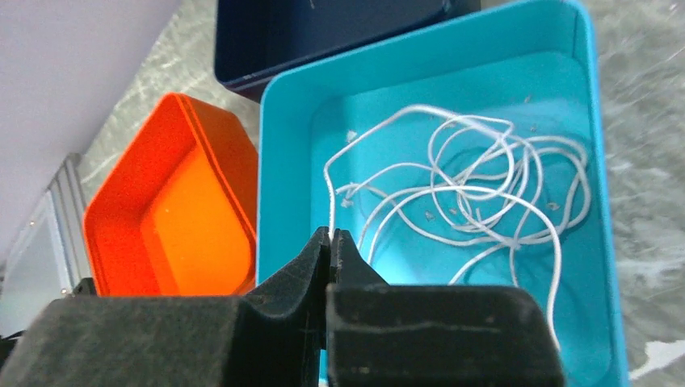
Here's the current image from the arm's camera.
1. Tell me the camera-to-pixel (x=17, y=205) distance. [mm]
530
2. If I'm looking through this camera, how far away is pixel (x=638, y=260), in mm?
169
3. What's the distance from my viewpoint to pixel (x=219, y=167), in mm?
257
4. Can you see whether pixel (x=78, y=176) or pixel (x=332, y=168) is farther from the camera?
pixel (x=78, y=176)
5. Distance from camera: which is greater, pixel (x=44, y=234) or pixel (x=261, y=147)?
pixel (x=44, y=234)
